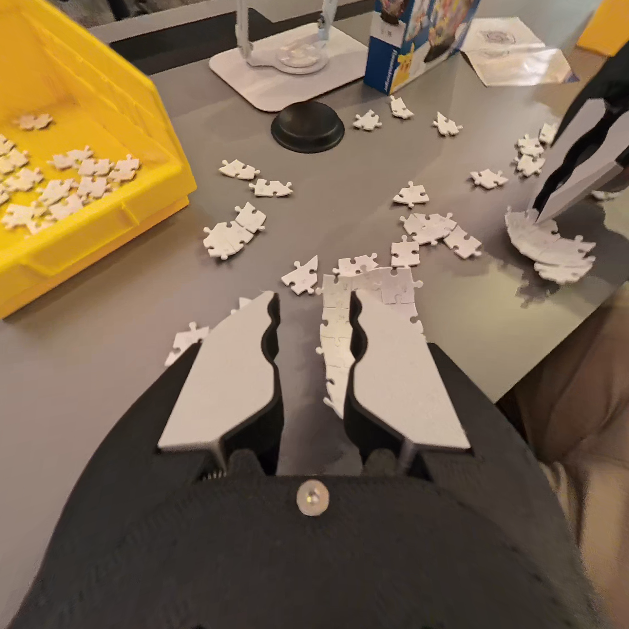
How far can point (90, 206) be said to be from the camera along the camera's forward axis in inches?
8.10

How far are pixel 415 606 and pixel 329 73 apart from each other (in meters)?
0.52

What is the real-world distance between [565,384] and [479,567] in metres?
0.33

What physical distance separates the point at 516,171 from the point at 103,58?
16.45 inches

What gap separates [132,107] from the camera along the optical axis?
226 mm

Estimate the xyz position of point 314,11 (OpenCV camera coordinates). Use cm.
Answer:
(0.0, -53.7, 46.8)

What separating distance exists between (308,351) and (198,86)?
40.7 centimetres

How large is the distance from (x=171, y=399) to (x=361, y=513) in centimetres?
5.5

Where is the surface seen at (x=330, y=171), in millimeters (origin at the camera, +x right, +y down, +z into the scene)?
(19, -164, 303)

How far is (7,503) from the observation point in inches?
6.75

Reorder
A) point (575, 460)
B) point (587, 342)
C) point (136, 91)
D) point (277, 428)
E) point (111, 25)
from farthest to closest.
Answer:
point (111, 25) → point (587, 342) → point (575, 460) → point (136, 91) → point (277, 428)

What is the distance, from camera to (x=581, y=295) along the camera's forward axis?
0.24 meters

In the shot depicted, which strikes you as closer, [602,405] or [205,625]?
[205,625]

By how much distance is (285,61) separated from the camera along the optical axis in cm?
37.6

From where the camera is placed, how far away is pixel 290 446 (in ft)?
0.61

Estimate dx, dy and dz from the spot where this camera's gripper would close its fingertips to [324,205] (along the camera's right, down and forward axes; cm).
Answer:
(1.0, -10.6, 13.7)

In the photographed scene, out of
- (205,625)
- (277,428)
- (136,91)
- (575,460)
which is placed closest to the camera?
(205,625)

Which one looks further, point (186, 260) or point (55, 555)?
point (186, 260)

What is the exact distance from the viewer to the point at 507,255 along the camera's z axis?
0.847 ft

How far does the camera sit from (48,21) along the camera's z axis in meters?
0.25

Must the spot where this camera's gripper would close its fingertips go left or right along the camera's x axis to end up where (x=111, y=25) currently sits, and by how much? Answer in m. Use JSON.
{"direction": "left", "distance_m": 0.330}

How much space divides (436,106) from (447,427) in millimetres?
449

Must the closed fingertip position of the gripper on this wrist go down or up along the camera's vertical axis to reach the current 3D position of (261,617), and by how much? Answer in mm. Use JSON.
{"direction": "down", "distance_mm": 52}

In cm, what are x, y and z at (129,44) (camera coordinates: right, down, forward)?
(-28.5, -41.5, 40.6)

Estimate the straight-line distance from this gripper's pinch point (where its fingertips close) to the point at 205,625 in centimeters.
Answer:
12.0

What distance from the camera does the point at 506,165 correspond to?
0.31 metres

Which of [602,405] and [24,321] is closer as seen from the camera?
[24,321]
